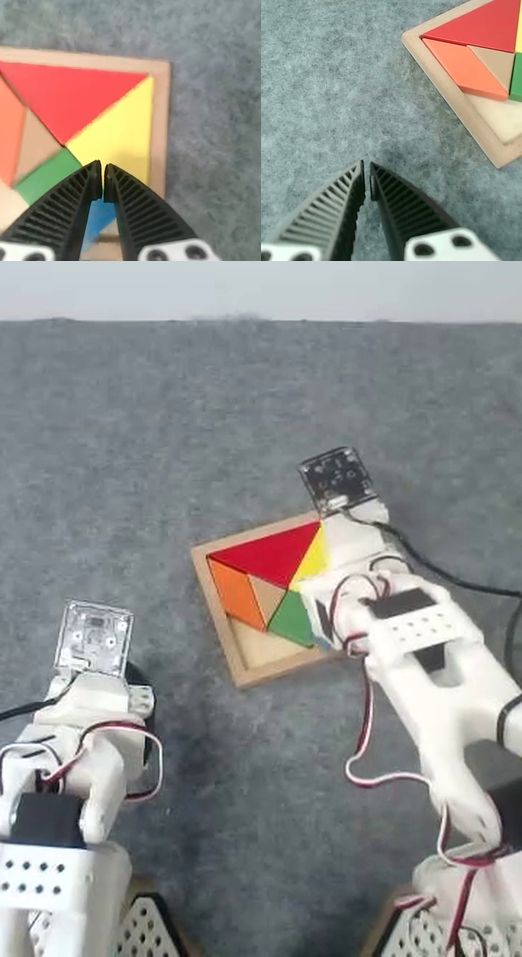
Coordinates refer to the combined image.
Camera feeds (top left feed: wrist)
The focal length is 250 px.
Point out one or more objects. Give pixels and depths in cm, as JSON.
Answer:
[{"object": "yellow triangle", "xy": [116, 136], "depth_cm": 15.0}]

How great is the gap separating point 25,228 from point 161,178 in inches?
3.39

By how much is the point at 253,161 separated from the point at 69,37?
0.146m

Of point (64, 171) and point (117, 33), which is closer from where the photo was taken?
point (64, 171)

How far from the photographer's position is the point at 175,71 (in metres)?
0.169

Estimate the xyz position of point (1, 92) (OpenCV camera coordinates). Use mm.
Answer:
(-79, -23, 148)

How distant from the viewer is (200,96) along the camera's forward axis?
16.8cm

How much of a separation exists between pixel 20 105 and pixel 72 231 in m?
0.092

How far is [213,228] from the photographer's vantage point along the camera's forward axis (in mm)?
155

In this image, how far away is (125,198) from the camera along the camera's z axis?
10.4 centimetres

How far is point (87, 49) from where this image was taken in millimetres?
166

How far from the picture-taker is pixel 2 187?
146 mm

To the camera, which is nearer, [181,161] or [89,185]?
[89,185]

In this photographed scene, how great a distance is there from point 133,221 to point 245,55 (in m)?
0.143

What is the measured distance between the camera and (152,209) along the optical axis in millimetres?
95

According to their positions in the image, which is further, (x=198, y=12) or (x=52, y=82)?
(x=198, y=12)

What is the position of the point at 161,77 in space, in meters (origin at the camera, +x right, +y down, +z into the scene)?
(0.020, -0.034, 0.160)

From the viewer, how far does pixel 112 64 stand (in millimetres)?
158
